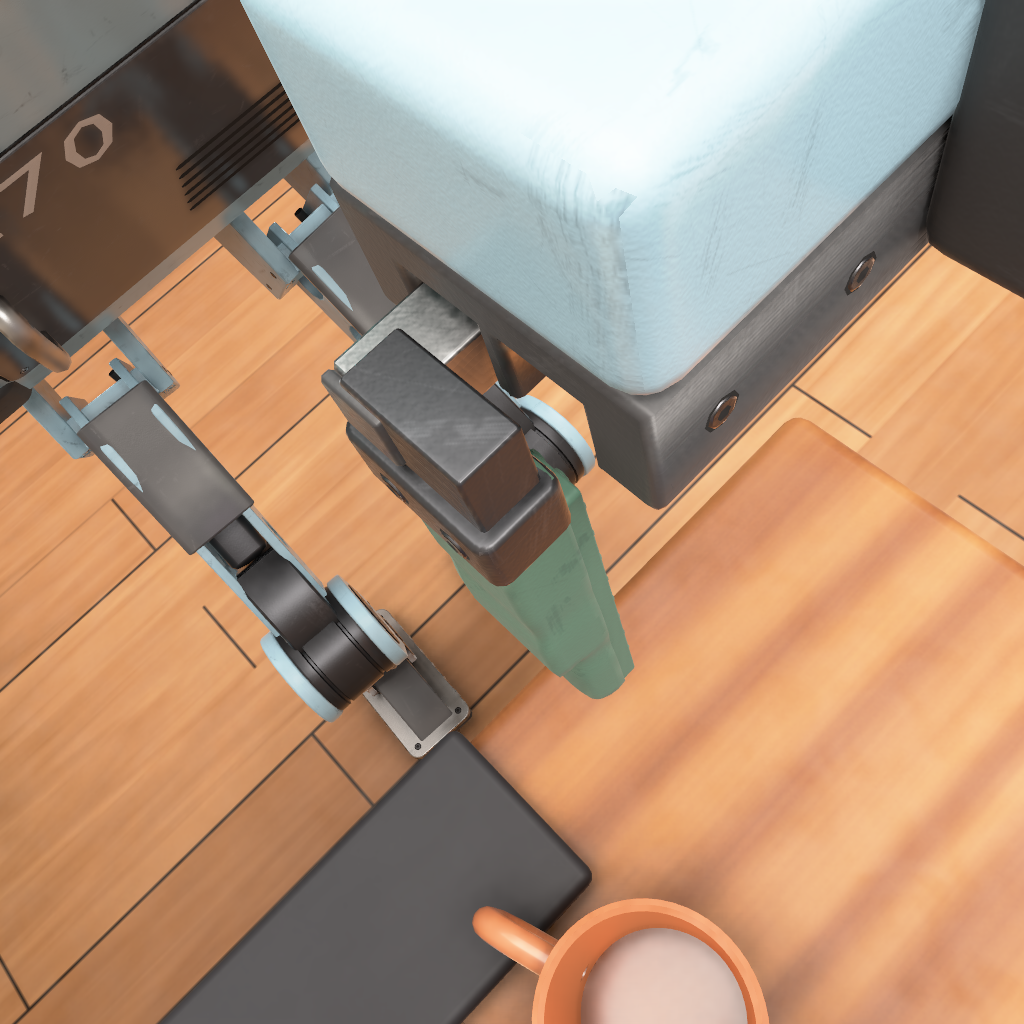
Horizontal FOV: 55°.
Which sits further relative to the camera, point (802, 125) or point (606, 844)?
point (606, 844)

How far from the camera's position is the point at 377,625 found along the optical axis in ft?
2.623

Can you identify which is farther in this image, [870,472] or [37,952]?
[37,952]

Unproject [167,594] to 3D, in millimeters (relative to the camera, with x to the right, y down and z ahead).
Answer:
(-494, 118, 1403)

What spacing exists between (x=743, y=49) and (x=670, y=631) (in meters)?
0.401

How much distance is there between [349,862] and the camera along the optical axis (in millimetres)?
423

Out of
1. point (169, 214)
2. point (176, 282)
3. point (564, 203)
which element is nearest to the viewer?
point (564, 203)

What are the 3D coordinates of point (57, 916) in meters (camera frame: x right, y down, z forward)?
(-0.573, 0.510, 1.233)

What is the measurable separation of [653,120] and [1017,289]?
0.055m

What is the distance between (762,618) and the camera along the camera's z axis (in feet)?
1.459

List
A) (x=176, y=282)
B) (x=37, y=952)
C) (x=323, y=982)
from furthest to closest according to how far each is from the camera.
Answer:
(x=176, y=282) → (x=37, y=952) → (x=323, y=982)

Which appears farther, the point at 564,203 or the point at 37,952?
the point at 37,952

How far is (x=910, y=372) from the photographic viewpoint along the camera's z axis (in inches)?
51.83

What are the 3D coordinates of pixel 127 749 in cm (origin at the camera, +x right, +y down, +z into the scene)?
(-51.6, 31.8, 131.2)

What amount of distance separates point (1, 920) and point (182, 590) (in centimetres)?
47.1

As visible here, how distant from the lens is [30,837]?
128.6 cm

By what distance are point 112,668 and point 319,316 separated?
621 mm

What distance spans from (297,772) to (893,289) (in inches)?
41.11

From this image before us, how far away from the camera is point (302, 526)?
4.612 ft

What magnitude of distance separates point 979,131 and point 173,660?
138.8 centimetres

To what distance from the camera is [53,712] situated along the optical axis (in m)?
1.358

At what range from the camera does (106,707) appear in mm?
1345

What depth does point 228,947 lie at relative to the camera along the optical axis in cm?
117.4
